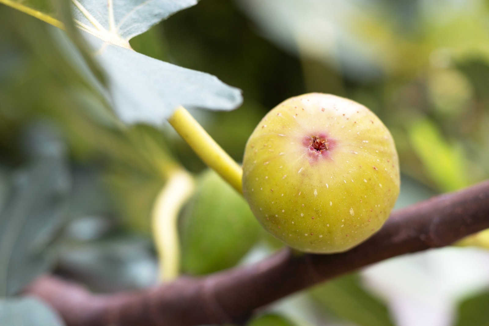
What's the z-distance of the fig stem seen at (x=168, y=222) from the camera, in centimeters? 28.5 centimetres
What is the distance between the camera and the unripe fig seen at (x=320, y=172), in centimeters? 18.7 centimetres
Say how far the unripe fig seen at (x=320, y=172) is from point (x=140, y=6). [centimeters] 7.0 centimetres
